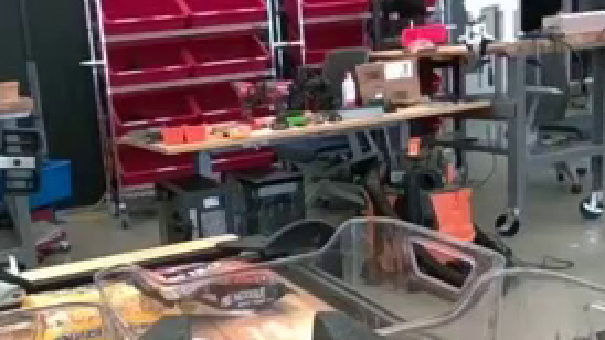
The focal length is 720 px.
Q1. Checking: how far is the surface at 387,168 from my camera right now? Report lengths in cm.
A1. The camera is 335.5 centimetres from the surface at 387,168.

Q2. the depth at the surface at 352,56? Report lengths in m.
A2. 4.154 metres or so.

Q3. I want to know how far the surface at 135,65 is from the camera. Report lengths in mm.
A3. It's roughly 4533 millimetres from the lens.

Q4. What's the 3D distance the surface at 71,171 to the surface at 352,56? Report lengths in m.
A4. Approximately 1.783 metres.

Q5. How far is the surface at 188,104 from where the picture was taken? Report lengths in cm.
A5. 463.6 centimetres.

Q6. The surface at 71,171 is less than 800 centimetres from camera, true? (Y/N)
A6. Y

